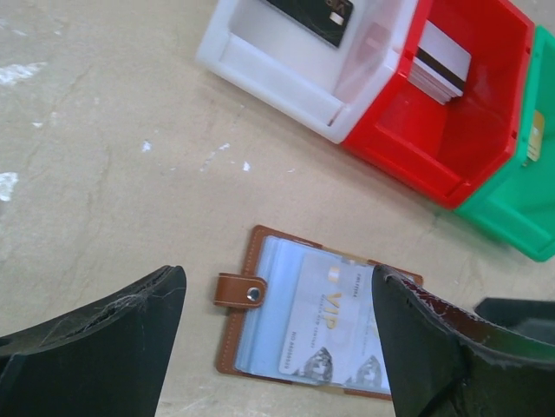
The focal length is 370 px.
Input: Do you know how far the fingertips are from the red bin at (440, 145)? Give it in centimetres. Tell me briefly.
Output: I estimate 27.2 centimeters.
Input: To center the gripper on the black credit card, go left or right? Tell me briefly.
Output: The black credit card? right.
